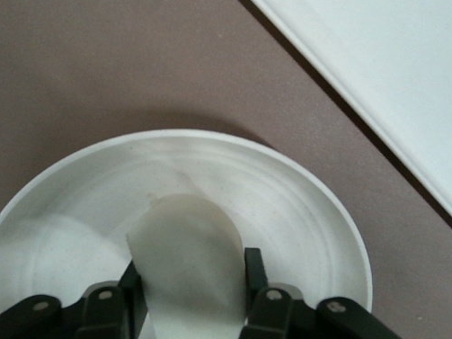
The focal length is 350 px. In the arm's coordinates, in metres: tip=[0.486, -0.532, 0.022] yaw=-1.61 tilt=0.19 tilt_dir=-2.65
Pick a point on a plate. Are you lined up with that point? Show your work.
Plate: pixel (54, 243)
Where the gripper would land: (198, 280)
Offset right in the picture: about -0.072 m
Offset up in the picture: about 0.012 m
Picture right, in the arm's axes = (cos(yaw), sin(yaw)) = (cos(-1.61), sin(-1.61)) = (-0.039, -0.999)
Picture up, in the arm's axes = (-sin(yaw), cos(yaw)) = (0.999, -0.039)
Move = offset right * picture right + offset up * picture up = -0.072 * (-0.039, -0.999) + 0.012 * (0.999, -0.039) = (0.015, 0.071) m
Goal = tip + move = (0.486, -0.532) + (0.015, 0.071) = (0.501, -0.461) m
Length of the move = sqrt(0.015^2 + 0.071^2) = 0.073 m
Lined up (within 0.02 m)? 0.073 >= 0.02, so no
